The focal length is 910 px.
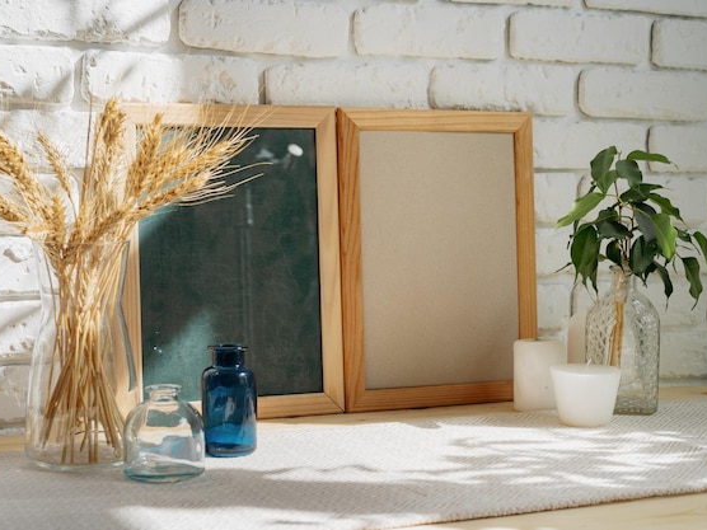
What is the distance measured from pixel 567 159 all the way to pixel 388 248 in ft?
1.19

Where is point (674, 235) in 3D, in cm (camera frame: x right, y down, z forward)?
(45, -4, 127)

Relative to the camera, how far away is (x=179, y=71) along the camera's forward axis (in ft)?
4.33

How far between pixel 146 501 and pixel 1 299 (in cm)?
47

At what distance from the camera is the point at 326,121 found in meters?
1.37

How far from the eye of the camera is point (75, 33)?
4.16 ft

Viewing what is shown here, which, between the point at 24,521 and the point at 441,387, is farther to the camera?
the point at 441,387

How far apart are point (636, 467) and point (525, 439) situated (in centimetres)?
17

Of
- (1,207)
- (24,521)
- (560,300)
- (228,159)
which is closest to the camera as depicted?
(24,521)

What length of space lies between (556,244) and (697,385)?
1.19 feet

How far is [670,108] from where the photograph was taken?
1.58 m

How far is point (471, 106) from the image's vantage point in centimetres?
147

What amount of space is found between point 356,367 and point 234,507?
48 centimetres

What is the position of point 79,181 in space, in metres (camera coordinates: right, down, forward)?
(-0.39, -0.12, 1.28)

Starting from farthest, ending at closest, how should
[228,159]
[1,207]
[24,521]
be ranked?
[228,159] → [1,207] → [24,521]

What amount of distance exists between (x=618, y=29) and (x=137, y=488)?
1091 millimetres

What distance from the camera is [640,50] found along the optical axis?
1.56m

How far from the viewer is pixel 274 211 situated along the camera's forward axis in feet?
4.44

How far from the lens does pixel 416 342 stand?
1406 mm

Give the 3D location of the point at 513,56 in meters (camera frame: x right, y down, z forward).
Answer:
(0.26, -0.34, 1.49)

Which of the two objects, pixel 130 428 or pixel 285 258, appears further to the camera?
pixel 285 258

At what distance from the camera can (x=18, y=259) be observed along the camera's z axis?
1.25m
